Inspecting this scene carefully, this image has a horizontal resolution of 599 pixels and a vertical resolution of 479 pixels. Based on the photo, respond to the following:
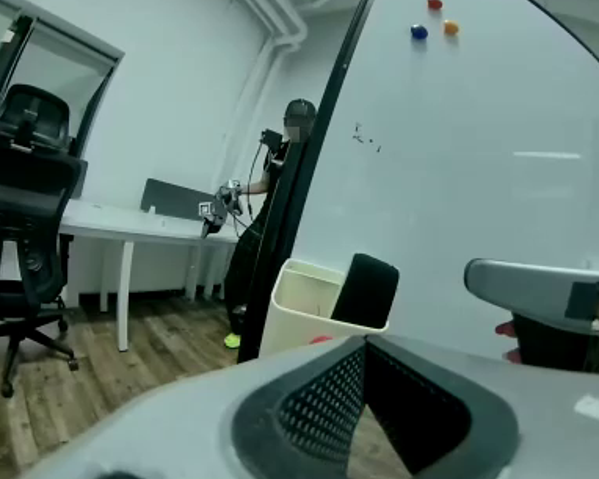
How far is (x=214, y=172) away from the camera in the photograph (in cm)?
221.8

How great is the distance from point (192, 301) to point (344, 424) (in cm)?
251.7

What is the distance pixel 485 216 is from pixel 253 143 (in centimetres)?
236.2

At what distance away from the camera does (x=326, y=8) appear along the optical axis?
1925 millimetres

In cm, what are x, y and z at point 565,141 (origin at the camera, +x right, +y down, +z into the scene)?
(50.6, -19.2, 25.6)

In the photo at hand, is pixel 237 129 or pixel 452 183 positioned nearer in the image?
pixel 452 183

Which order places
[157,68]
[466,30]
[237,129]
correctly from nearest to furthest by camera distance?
[466,30] → [157,68] → [237,129]

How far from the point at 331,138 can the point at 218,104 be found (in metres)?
2.158

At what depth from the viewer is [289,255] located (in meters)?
0.316

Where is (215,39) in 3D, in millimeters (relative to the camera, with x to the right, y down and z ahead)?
(-817, -1694, 1682)

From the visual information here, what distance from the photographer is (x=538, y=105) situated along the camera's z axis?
25.7cm

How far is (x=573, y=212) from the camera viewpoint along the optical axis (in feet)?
0.878

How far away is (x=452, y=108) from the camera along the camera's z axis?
10.95 inches

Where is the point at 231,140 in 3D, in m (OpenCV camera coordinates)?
(-0.681, -0.941, 2.197)

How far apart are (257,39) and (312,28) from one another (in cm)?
65.1

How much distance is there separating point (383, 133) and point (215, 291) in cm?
263.0

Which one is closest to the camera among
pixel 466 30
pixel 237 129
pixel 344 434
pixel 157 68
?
pixel 344 434

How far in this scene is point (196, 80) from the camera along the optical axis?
1.749 meters

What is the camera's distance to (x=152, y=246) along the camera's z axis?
6.428 ft

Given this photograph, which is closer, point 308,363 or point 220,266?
point 308,363

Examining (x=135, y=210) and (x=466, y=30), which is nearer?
(x=466, y=30)

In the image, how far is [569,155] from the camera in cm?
25.7

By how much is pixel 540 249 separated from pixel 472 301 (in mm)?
171
